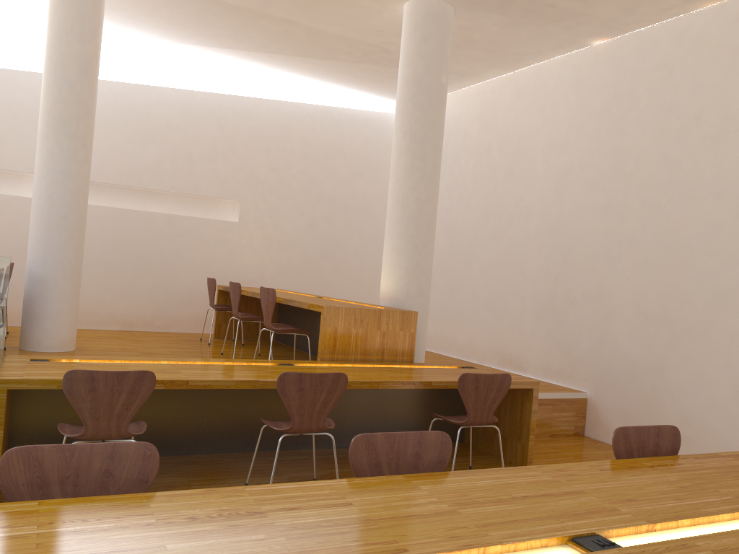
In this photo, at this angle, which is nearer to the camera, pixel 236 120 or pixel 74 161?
pixel 74 161

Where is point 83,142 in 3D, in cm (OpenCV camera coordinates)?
(-240, -113, 536)

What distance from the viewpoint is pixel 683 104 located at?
4922 mm

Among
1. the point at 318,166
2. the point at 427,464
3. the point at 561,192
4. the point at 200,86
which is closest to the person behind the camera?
the point at 427,464

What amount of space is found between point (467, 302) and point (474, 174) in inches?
57.9

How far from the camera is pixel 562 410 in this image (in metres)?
5.42

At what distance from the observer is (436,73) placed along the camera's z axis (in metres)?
5.27

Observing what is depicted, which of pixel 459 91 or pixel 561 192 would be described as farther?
pixel 459 91

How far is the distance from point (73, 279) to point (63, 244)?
30 cm

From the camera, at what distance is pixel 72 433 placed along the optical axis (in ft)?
9.56

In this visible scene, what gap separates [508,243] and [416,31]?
243 cm

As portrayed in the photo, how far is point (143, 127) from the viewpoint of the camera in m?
7.32

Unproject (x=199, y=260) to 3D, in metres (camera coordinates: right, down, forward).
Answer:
(-2.03, -0.19, 7.65)

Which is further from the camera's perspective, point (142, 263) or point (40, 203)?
point (142, 263)

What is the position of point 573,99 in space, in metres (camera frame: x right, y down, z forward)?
(1.91, -1.66, 5.99)

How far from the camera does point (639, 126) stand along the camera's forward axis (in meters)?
5.28

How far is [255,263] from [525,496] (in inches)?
253

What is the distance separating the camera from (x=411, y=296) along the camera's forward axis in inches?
207

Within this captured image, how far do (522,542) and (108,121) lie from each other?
22.7ft

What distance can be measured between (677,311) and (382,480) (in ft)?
12.3

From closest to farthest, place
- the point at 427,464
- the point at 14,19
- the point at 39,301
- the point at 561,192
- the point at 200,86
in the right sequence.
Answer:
1. the point at 427,464
2. the point at 39,301
3. the point at 561,192
4. the point at 14,19
5. the point at 200,86

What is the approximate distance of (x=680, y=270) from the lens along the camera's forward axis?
15.9 feet

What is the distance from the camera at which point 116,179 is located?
23.6ft
